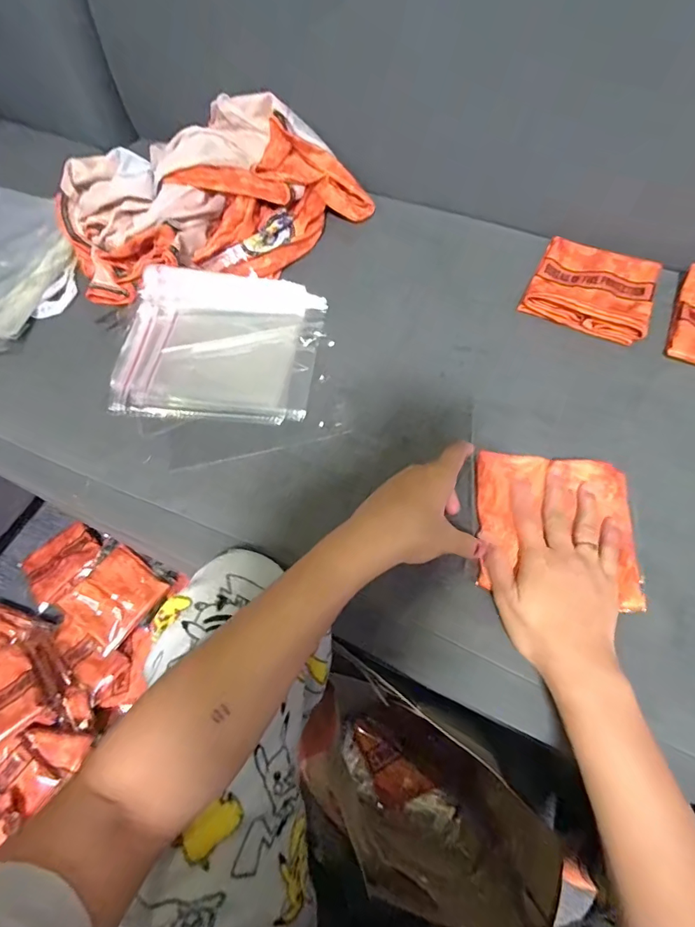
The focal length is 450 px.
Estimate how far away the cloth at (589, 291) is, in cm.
48.0
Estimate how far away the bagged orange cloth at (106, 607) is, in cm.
71.8
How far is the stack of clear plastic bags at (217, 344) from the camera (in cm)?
47.2
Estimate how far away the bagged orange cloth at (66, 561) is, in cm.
75.9
